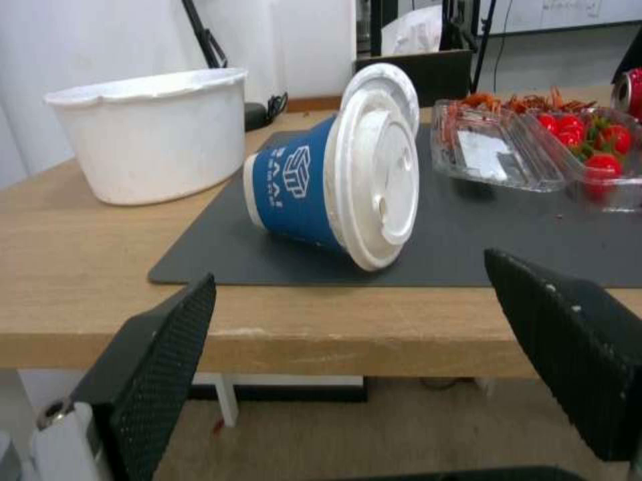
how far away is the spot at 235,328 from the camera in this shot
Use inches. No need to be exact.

Roughly 8 inches from the viewpoint.

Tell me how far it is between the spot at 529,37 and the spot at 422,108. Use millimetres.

I'd say 2350 millimetres.

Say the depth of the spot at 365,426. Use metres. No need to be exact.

1.05 metres from the camera.

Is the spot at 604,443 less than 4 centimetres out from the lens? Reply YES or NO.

NO

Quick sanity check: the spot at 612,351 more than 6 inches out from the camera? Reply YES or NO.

NO

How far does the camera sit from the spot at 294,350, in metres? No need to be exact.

It's 0.19 metres away.

